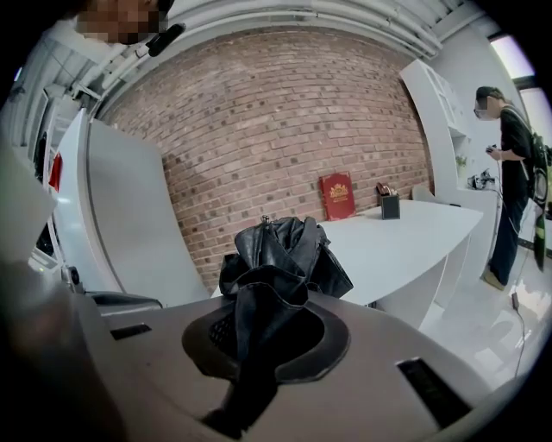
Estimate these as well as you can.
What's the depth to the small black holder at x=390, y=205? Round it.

I'd estimate 50 centimeters.

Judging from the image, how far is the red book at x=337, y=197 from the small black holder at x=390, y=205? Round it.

Looks like 29 centimeters.

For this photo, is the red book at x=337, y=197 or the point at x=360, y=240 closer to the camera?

The point at x=360, y=240 is nearer.

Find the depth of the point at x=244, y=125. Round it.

That's 68 centimeters.

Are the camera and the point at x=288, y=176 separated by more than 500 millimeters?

yes

